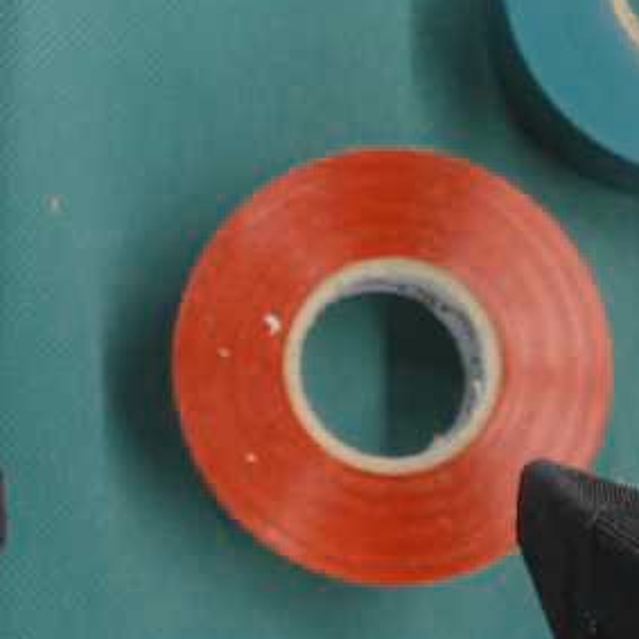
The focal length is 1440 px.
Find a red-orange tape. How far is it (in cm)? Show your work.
Pixel: (425, 226)
Opposite edges: (243, 525), (531, 204)
Span in the image = √((531 - 243)² + (525 - 204)²) = 431 px
Real span ≈ 7.3 cm
Distance from the camera = focal length × real span / span in the image = 1440 × 7.3 / 431 = 24.4 cm
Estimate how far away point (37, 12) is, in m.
0.262
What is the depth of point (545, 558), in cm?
15.5
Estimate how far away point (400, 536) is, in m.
0.241
